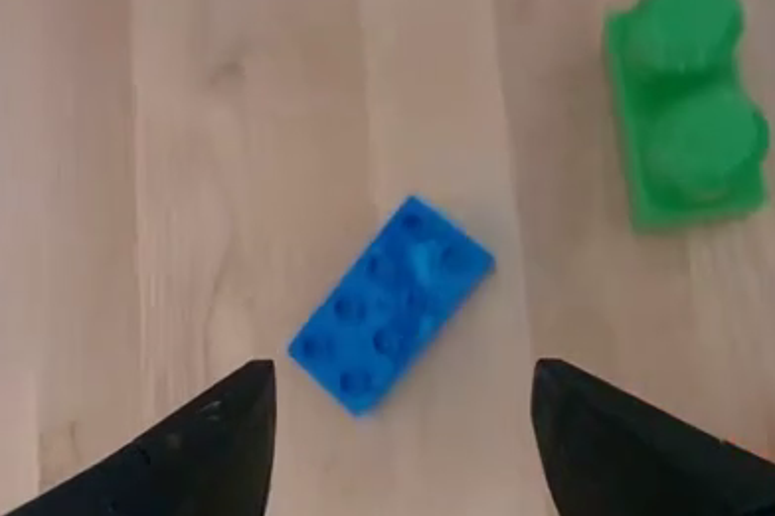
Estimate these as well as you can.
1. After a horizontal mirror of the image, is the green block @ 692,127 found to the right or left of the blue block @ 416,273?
left
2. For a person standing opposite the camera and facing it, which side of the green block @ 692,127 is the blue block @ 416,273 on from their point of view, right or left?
right
